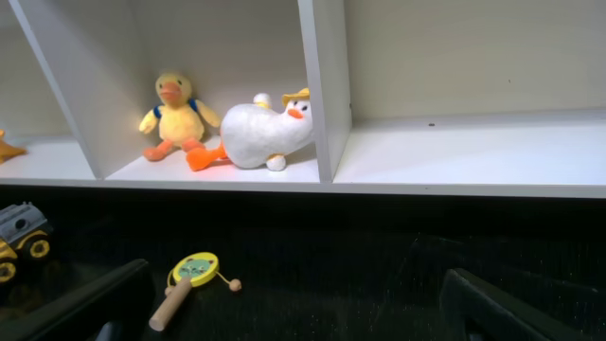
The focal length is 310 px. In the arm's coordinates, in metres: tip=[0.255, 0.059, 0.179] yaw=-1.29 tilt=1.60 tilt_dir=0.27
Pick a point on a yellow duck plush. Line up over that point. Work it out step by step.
Yellow duck plush: at (174, 116)
Spot straight below the gripper: below the image
Error right in the image ≈ -0.199 m
Error up in the image ≈ 0.368 m
Image right, in the arm's axes = (cos(yaw), sin(yaw)) = (cos(-1.29), sin(-1.29)) = (0.277, -0.961)
Image up, in the arm's axes = (-sin(yaw), cos(yaw)) = (0.961, 0.277)
Move = error right × image right + error up × image up = -0.199 × (0.277, -0.961) + 0.368 × (0.961, 0.277) = (0.299, 0.293) m
Target = tip + move = (0.255, 0.059) + (0.299, 0.293) = (0.554, 0.352) m
Distance to move = √(0.299² + 0.293²) = 0.419 m
Lined up already (within 0.02 m)? 0.419 ≥ 0.02, so no
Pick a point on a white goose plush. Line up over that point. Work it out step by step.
White goose plush: at (260, 133)
Spot straight below the gripper: below the image
Error right in the image ≈ -0.055 m
Error up in the image ≈ 0.256 m
Image right, in the arm's axes = (cos(yaw), sin(yaw)) = (cos(-1.29), sin(-1.29)) = (0.277, -0.961)
Image up, in the arm's axes = (-sin(yaw), cos(yaw)) = (0.961, 0.277)
Move = error right × image right + error up × image up = -0.055 × (0.277, -0.961) + 0.256 × (0.961, 0.277) = (0.231, 0.124) m
Target = tip + move = (0.255, 0.059) + (0.231, 0.124) = (0.486, 0.183) m
Distance to move = √(0.231² + 0.124²) = 0.262 m
Lined up already (within 0.02 m)? 0.262 ≥ 0.02, so no
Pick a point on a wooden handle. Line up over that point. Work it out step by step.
Wooden handle: at (172, 301)
Spot straight below the gripper: below the image
Error right in the image ≈ -0.154 m
Error up in the image ≈ 0.139 m
Image right, in the arm's axes = (cos(yaw), sin(yaw)) = (cos(-1.29), sin(-1.29)) = (0.277, -0.961)
Image up, in the arm's axes = (-sin(yaw), cos(yaw)) = (0.961, 0.277)
Move = error right × image right + error up × image up = -0.154 × (0.277, -0.961) + 0.139 × (0.961, 0.277) = (0.091, 0.186) m
Target = tip + move = (0.255, 0.059) + (0.091, 0.186) = (0.346, 0.245) m
Distance to move = √(0.091² + 0.186²) = 0.207 m
Lined up already (within 0.02 m)? 0.207 ≥ 0.02, so no
